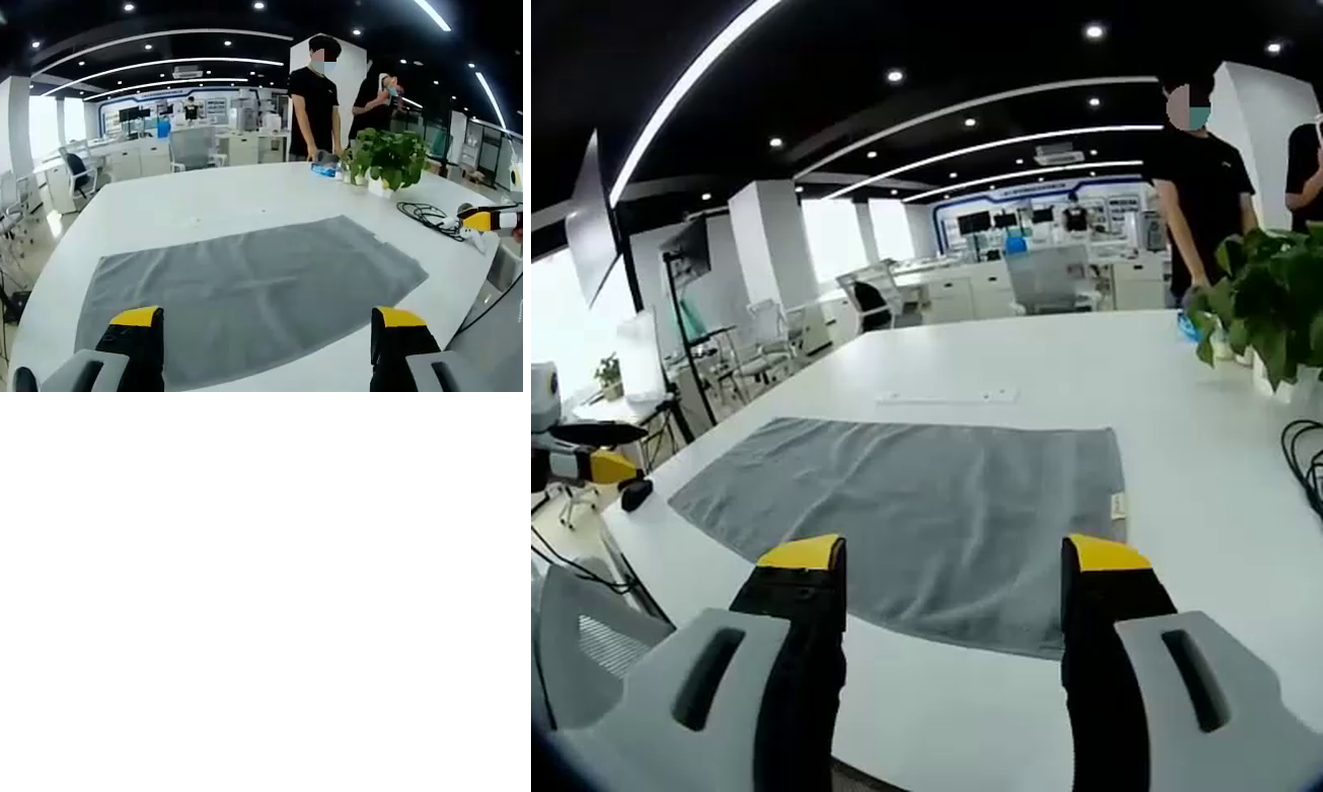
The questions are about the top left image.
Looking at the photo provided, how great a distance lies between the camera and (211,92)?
18.947 feet

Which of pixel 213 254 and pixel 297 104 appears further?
pixel 297 104

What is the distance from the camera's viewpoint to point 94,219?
1.909ft

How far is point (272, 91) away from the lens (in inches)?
227.86

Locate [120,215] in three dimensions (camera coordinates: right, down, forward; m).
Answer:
(-0.486, 0.055, 0.619)

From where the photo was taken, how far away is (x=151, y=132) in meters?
4.940

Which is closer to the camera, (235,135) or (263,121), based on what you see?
(235,135)

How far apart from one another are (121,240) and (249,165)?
2.718 feet

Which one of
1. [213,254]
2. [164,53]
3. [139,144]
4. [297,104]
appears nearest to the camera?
[213,254]

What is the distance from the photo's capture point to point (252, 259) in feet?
1.447

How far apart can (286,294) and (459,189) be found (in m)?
1.597

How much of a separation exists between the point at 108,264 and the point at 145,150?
235.6cm

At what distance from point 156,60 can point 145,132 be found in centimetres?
193.7

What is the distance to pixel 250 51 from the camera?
427.1 cm

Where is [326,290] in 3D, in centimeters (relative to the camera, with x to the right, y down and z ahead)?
(11.7, 17.0, 35.0)

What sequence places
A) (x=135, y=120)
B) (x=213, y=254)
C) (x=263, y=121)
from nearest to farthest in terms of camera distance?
(x=213, y=254) < (x=263, y=121) < (x=135, y=120)

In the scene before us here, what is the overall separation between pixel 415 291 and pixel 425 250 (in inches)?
7.66

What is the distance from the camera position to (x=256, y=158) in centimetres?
294.8

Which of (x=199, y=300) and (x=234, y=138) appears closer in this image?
(x=199, y=300)

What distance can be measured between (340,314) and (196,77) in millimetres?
6855

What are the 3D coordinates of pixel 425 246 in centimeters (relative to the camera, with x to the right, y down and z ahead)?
(46.7, 13.5, 46.7)

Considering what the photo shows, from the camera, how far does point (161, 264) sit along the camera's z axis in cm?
40.6

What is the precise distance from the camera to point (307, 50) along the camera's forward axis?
3.044 metres
